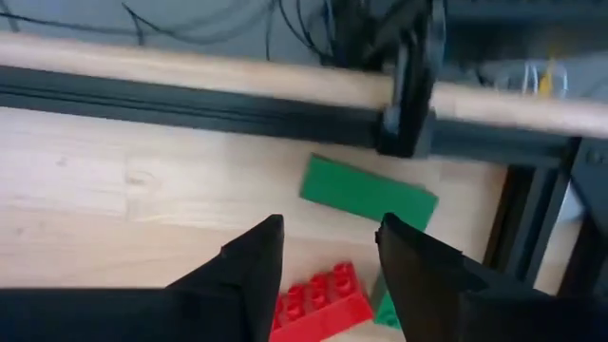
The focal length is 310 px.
Operator: On which side of the gripper's jaws does the green block seen at x=355, y=191 appear in the photo, left or right?
Robot: Right
Operator: Assuming the fingertips can cover 3 cm in a straight line, is the red block seen at x=324, y=307 close enough for them to reach? Yes or no?
Robot: No
Operator: The green block seen at x=355, y=191 stays where it is. Does the red block seen at x=324, y=307 need to move up or down in the image to get there?
Robot: Up
